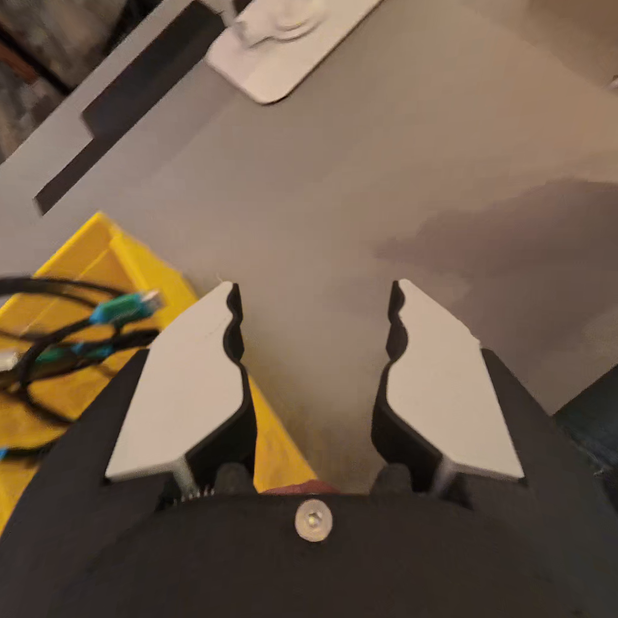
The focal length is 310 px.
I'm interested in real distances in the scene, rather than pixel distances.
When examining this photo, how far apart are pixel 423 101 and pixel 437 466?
0.349 metres

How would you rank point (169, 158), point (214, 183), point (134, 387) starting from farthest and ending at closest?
point (169, 158) > point (214, 183) > point (134, 387)

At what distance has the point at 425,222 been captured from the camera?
27.2 cm

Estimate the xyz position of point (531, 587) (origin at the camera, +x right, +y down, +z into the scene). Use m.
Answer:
(0.031, 0.038, 0.042)

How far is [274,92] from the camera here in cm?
36.5

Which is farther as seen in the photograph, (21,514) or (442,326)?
(442,326)

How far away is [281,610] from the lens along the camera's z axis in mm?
41

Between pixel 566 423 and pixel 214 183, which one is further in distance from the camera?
pixel 214 183

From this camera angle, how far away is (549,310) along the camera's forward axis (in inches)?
8.86

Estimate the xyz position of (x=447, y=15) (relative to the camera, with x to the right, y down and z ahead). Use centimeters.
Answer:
(14.5, -30.7, 31.5)

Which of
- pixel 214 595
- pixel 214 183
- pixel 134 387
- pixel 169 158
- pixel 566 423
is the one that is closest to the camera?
pixel 214 595

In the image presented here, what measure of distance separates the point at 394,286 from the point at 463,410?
2.63 inches

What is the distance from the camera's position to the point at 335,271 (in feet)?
0.949

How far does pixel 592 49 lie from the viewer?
0.258 meters

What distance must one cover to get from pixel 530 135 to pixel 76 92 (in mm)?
662

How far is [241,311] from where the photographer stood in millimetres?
122

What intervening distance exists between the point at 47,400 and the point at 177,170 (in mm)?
299

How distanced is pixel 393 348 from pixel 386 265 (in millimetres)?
186

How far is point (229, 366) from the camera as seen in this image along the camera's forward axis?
83mm

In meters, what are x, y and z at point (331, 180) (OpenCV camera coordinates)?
(0.024, -0.133, 0.314)

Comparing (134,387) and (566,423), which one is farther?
(566,423)

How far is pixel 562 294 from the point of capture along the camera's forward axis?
225 millimetres

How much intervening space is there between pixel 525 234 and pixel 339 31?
317mm
